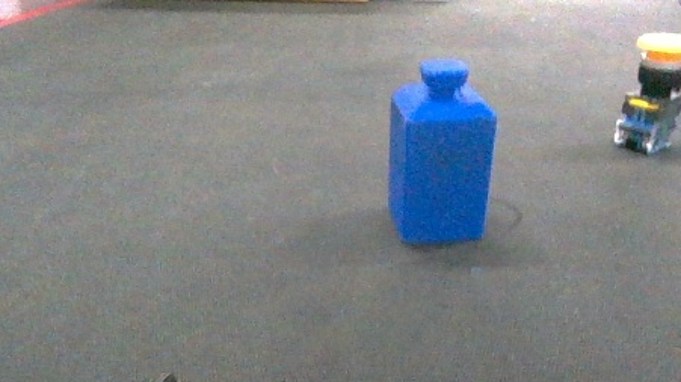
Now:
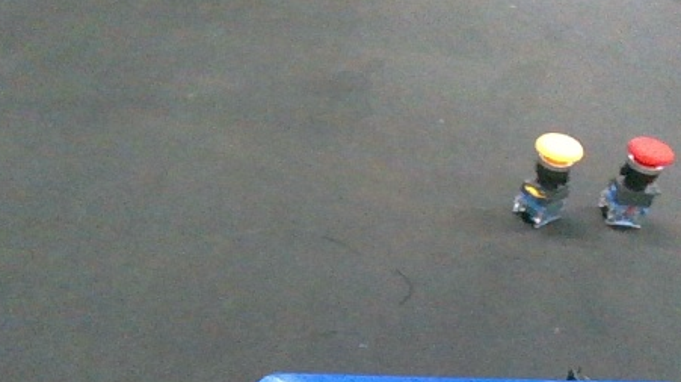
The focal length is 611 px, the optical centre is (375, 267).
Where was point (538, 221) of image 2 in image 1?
[649, 146]
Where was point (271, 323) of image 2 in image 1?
[341, 256]
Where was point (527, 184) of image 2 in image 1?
[632, 97]
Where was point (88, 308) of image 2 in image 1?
[86, 258]
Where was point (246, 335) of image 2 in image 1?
[310, 270]
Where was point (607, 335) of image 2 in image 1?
out of view
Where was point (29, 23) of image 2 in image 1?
[25, 52]
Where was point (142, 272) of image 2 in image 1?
[159, 221]
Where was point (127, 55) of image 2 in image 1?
[132, 65]
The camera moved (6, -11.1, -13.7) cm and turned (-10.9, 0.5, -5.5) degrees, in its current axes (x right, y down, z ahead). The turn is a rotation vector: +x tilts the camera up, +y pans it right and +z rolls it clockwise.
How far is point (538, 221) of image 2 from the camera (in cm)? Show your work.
Same point in image 1: (649, 146)
Lens distortion: small
Without the rotation = (649, 146) rotated by (10.9, -0.5, 5.5) degrees = (674, 49)
Parallax in y = 49 - 221 = -172 px
Pixels from centre = 49 - 267 = -218 px
Depth = (focal length × move down - pixels from centre × move ahead) / parallax = (611 × (-11.1) - (-218) × (-13.7)) / (-172) = (-6782.1 - 2986.6) / (-172) = -9768.7 / (-172) = 56.8 cm
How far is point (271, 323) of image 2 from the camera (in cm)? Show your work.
Same point in image 1: (341, 256)
Lens distortion: small
Without the rotation = (341, 256) rotated by (10.9, -0.5, 5.5) degrees = (342, 134)
Parallax in y = 134 - 323 = -189 px
Pixels from centre = 134 - 267 = -133 px
Depth = (focal length × move down - pixels from centre × move ahead) / parallax = (611 × (-11.1) - (-133) × (-13.7)) / (-189) = (-6782.1 - 1822.1) / (-189) = -8604.2 / (-189) = 45.5 cm
